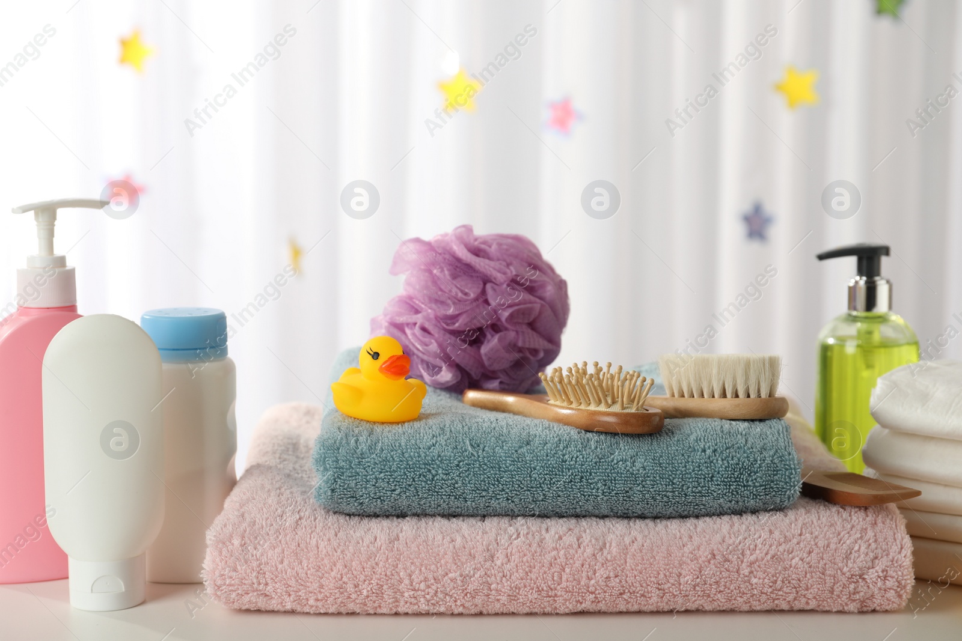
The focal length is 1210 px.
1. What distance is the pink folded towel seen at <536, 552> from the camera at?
24.4 inches
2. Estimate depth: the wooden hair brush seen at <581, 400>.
26.2 inches
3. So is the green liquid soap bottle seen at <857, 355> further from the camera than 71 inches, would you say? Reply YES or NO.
NO
